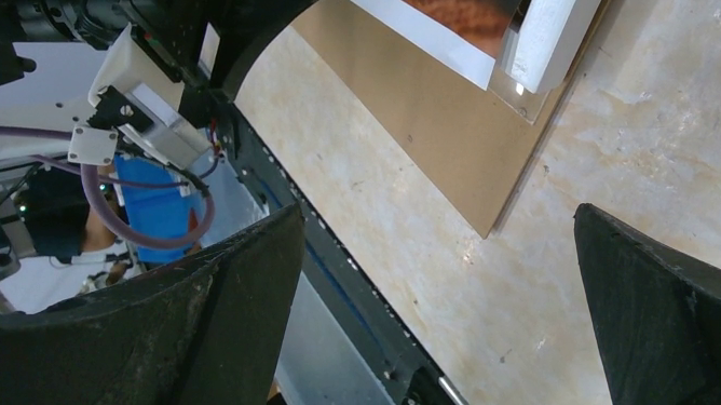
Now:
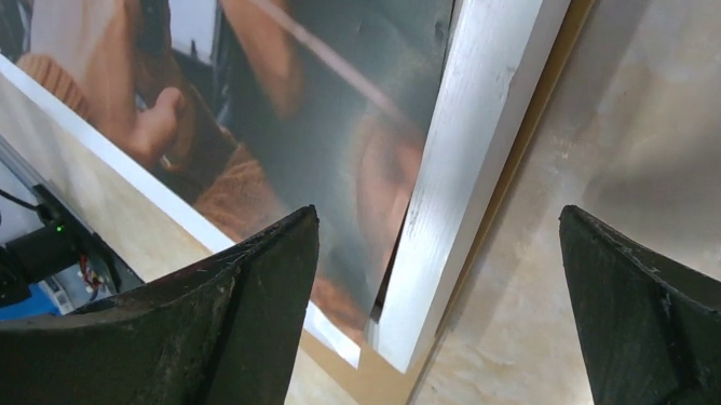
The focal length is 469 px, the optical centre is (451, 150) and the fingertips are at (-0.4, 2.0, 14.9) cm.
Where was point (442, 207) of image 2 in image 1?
out of view
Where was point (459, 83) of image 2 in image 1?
out of view
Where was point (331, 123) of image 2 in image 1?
out of view
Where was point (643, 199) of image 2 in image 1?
out of view
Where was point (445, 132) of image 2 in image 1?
out of view
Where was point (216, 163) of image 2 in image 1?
out of view
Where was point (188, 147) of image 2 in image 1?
out of view
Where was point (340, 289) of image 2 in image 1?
[484, 3]
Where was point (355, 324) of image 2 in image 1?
[495, 32]
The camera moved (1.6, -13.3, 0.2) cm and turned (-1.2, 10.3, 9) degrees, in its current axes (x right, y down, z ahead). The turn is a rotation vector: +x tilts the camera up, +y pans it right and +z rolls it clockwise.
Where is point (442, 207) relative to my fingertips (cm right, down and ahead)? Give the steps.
Match in image 1: out of view, so can't triangulate
Depth ≈ 15.3 cm
Right of the camera = (x − centre x) × depth ÷ focal length = (442 − 451) × 15.3 ÷ 469 = -0.3 cm
Down from the camera = (y − centre y) × depth ÷ focal length = (207 − 150) × 15.3 ÷ 469 = 1.9 cm
Offset = (right, down, depth) − fingertips = (-0.3, 1.9, 15.3) − (-0.4, 2.0, 14.9) = (0.1, -0.1, 0.4) cm
If I closed now, would that point be between the fingertips? yes
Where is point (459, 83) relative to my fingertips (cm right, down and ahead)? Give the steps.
Match in image 1: out of view, so can't triangulate
Depth ≈ 13.5 cm
Right of the camera = (x − centre x) × depth ÷ focal length = (459 − 451) × 13.5 ÷ 469 = 0.2 cm
Down from the camera = (y − centre y) × depth ÷ focal length = (83 − 150) × 13.5 ÷ 469 = -1.9 cm
Offset = (right, down, depth) − fingertips = (0.2, -1.9, 13.5) − (-0.4, 2.0, 14.9) = (0.6, -3.9, -1.4) cm
If I closed now, would that point be between the fingertips? no
